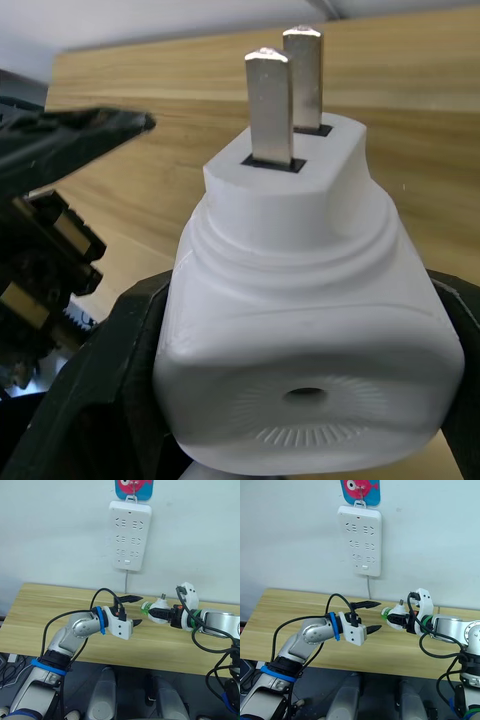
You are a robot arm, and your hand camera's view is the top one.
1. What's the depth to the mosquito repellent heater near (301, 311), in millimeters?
61 mm.
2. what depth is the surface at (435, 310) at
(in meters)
0.064 m.
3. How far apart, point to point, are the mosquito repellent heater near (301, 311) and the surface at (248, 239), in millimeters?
14 mm.
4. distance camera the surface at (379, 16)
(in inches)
8.7 in.
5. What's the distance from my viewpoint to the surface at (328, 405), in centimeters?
7.1 cm.
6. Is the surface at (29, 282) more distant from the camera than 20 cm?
Nope.
